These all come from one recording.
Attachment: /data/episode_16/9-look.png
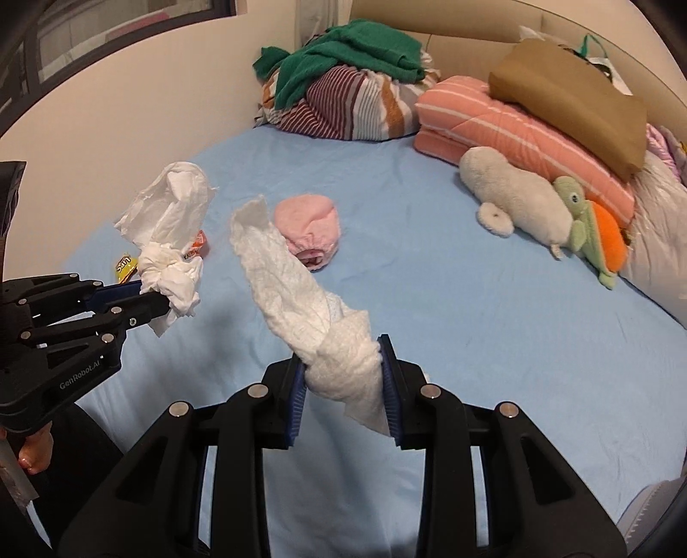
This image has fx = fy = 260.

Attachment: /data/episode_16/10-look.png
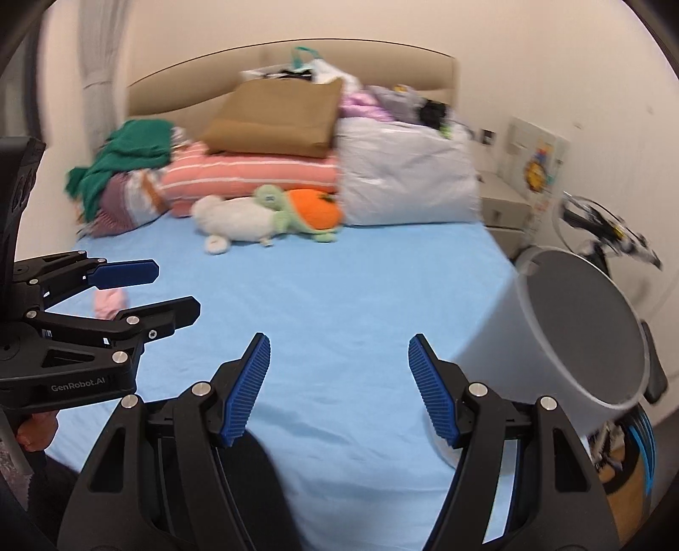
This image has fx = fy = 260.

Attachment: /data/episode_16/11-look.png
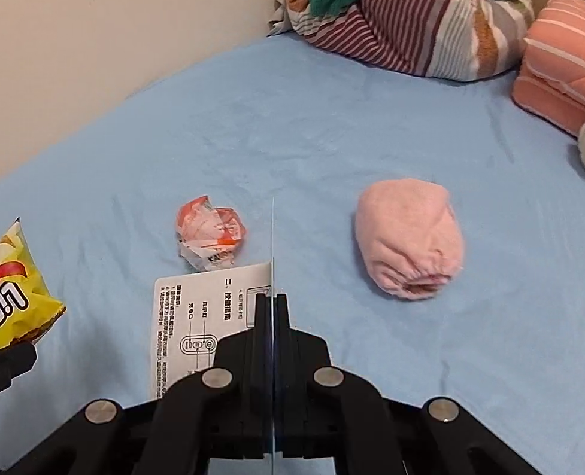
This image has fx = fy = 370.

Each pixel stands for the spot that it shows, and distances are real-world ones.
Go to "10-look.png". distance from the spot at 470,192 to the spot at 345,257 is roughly 0.469m
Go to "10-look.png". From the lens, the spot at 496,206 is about 1.078m away.
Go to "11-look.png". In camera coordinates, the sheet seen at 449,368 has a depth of 0.307m.
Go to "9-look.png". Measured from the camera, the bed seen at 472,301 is 0.346m away.
